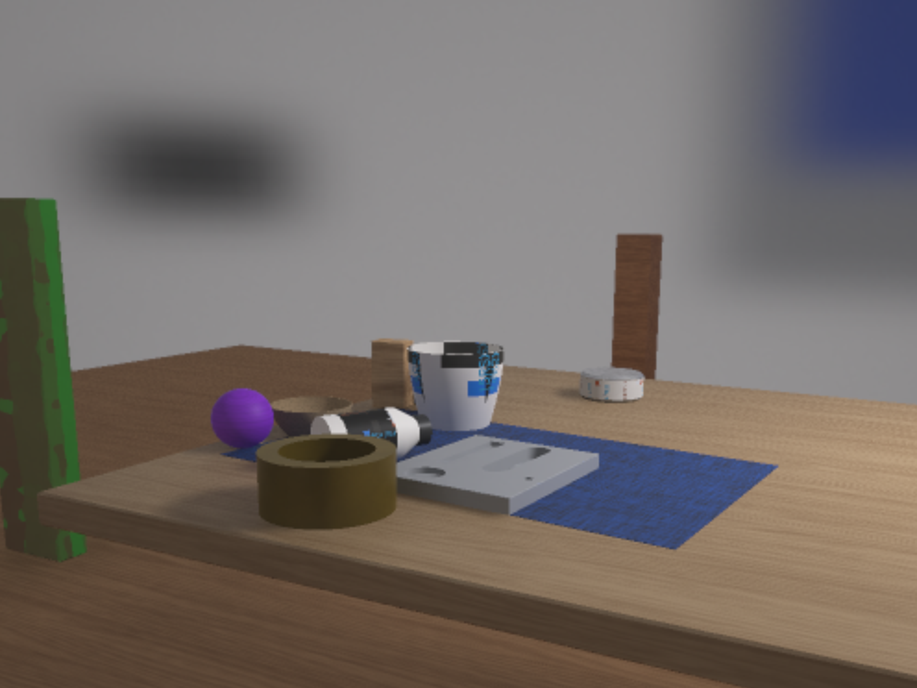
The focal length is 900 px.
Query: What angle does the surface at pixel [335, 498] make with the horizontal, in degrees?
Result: approximately 90 deg
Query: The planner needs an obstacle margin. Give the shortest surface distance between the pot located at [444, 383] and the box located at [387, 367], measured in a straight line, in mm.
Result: approximately 46 mm
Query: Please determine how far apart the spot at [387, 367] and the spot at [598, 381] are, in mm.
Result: approximately 272 mm
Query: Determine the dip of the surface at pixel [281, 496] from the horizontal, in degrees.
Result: approximately 90 deg
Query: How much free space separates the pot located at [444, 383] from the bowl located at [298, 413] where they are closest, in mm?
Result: approximately 71 mm
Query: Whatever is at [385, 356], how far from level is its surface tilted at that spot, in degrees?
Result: approximately 90 deg
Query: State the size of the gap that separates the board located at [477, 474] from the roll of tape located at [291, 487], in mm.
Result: approximately 6 mm
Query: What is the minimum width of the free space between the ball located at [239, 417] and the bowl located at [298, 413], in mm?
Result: approximately 11 mm
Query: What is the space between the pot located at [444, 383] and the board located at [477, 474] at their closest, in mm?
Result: approximately 73 mm
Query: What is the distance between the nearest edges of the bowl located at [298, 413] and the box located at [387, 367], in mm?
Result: approximately 112 mm
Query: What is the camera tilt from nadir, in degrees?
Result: approximately 82 deg
